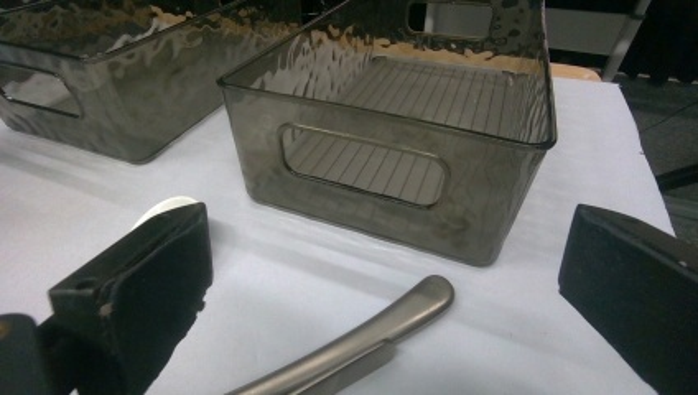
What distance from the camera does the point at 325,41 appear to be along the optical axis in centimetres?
27.8

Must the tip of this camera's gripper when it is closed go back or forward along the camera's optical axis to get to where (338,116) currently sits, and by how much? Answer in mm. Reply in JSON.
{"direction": "forward", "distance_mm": 45}

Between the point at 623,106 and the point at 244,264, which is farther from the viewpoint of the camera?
the point at 623,106

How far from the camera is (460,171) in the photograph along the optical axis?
15.2cm

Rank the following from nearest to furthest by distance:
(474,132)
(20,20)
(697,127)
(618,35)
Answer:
(474,132)
(20,20)
(618,35)
(697,127)

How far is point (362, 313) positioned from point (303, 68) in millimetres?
176

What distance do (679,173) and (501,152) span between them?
131.1 cm

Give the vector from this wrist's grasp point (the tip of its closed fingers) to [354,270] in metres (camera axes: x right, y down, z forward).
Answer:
(-0.006, 0.031, 0.072)

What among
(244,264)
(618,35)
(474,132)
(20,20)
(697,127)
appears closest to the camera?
(474,132)

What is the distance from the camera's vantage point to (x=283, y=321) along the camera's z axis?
0.16 metres

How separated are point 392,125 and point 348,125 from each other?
21 mm

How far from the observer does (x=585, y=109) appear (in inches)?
12.22

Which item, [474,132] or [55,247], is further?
[55,247]

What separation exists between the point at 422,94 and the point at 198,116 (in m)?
0.20

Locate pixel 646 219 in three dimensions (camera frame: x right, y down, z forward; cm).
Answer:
(17.6, 1.3, 21.0)

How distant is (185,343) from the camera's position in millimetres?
156

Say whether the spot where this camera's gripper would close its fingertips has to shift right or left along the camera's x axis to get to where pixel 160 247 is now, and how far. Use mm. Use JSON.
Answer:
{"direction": "left", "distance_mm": 44}

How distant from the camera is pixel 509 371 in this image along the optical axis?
0.476ft

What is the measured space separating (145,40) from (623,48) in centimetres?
162.2

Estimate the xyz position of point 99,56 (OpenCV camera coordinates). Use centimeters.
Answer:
(-14.5, -8.2, 20.6)

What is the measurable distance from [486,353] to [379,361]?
0.151 feet

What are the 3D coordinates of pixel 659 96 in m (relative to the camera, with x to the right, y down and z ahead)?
(1.473, -0.478, 1.684)

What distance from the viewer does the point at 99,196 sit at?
9.04 inches

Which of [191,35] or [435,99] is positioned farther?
[435,99]

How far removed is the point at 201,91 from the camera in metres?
0.29

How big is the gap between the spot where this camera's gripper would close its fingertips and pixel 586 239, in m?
0.06

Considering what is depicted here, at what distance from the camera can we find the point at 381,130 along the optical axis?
6.05 inches
